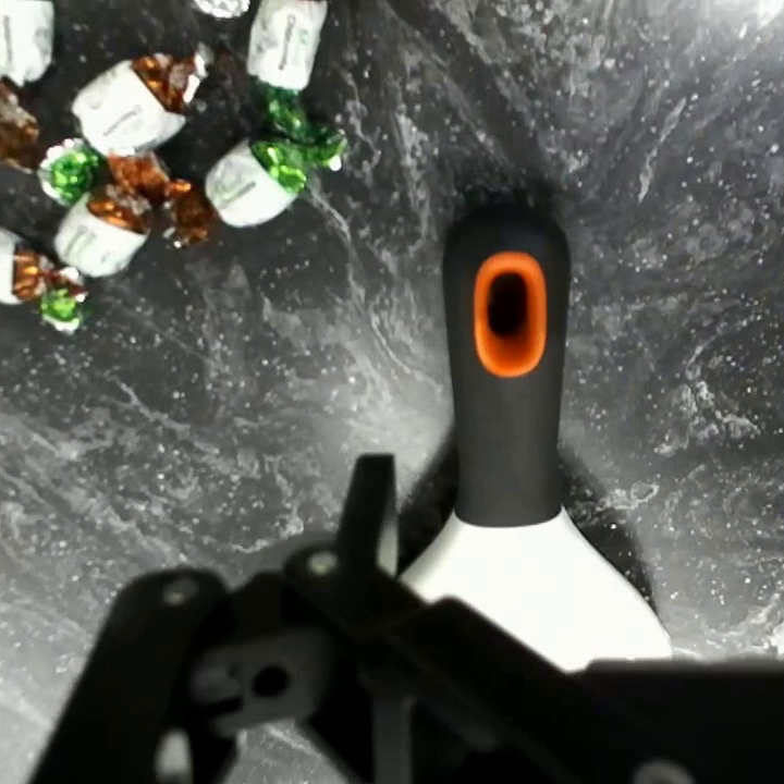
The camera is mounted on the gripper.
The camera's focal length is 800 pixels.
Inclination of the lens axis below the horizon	57°
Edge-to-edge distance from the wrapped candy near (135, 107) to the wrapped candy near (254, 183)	0.012 meters
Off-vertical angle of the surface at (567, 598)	76°
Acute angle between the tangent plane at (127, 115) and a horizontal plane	3°
